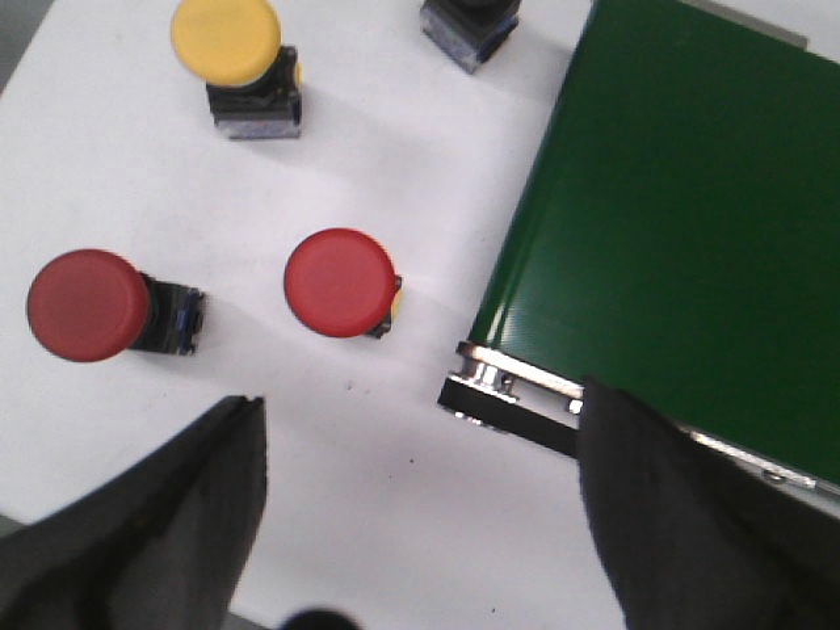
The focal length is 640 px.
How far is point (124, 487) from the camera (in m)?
0.083
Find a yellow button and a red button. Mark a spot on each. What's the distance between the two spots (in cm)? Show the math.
Yellow button: at (226, 40), depth ≈ 22.6 cm
Red button: at (88, 295), depth ≈ 21.3 cm
Gap across the image ≈ 9.8 cm
Depth gap = 22.6 - 21.3 = 1.3 cm
Straight-line distance = sqrt(gap across the image^2 + depth gap^2) = sqrt(9.8^2 + 1.3^2) = 9.9 cm
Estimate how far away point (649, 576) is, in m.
0.095
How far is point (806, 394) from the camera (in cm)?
23.0
